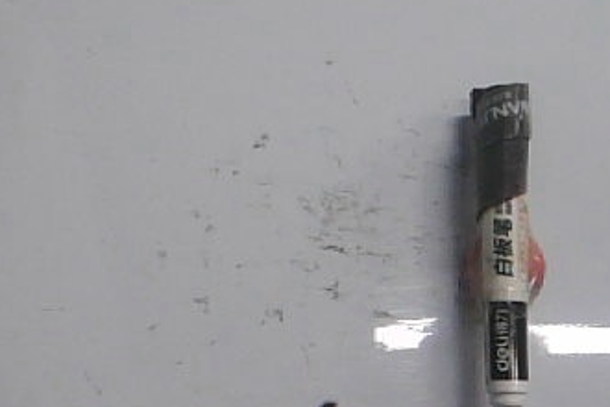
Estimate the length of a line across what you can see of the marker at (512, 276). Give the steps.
Physical size: about 1.7 cm
Edge pixels: (481, 276), (529, 276)
Size in the image = 529 - 481 = 48 px
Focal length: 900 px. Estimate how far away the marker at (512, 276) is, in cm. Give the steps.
Depth = focal length * physical size / size in the image = 900 * 1.7 / 48 = 31.9 cm
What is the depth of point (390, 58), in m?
0.359
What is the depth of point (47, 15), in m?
0.358
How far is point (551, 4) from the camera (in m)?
0.363
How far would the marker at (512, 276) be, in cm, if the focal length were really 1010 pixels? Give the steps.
Depth = focal length * physical size / size in the image = 1010 * 1.7 / 48 = 35.8 cm
